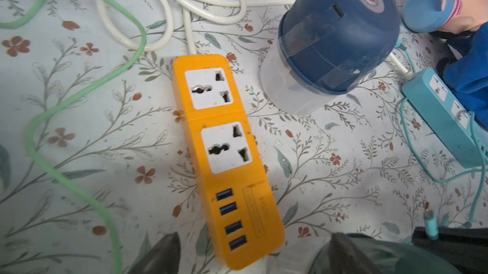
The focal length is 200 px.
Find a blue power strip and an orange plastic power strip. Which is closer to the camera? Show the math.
Blue power strip: pixel (434, 102), depth ≈ 29.3 cm
Orange plastic power strip: pixel (244, 220), depth ≈ 14.1 cm
Comparison: 14.1 < 29.3
Closer to the camera: orange plastic power strip
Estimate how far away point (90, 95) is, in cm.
16.2
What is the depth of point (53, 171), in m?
0.138
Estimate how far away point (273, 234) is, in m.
0.145
